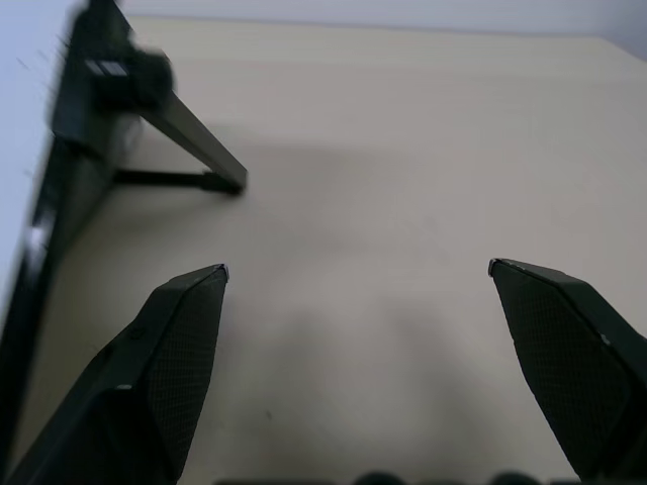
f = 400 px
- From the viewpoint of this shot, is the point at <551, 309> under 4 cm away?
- no
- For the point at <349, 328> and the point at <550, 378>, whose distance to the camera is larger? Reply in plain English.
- the point at <349, 328>
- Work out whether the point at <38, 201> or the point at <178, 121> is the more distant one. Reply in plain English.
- The point at <178, 121> is the farther one.
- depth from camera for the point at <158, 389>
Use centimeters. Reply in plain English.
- 6.4 cm, roughly.
